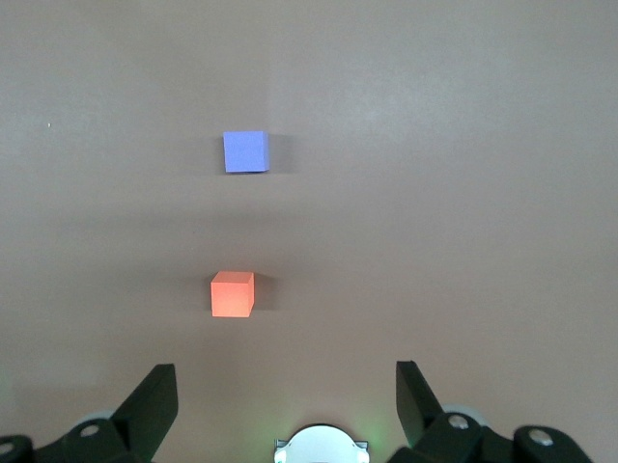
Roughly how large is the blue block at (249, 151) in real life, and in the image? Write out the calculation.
Real size ≈ 6.6 cm
Edge pixels: (224, 151), (267, 151)
Apparent size = 267 - 224 = 43 px
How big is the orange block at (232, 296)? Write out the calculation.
Real size ≈ 7.9 cm
Edge pixels: (232, 271), (232, 316)
Apparent size = 316 - 271 = 45 px
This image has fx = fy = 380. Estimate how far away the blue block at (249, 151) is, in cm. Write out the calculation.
Distance from the camera = focal length · real size / apparent size = 380 · 6.6 / 43 = 58.3 cm
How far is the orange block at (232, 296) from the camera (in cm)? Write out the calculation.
Distance from the camera = focal length · real size / apparent size = 380 · 7.9 / 45 = 66.7 cm
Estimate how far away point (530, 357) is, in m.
0.694
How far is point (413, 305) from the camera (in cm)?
67.6
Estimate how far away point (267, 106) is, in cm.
60.5
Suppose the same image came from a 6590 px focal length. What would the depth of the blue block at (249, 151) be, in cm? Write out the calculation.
Distance from the camera = focal length · real size / apparent size = 6590 · 6.6 / 43 = 1011.5 cm
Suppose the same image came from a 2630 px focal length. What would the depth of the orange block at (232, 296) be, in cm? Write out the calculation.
Distance from the camera = focal length · real size / apparent size = 2630 · 7.9 / 45 = 461.7 cm
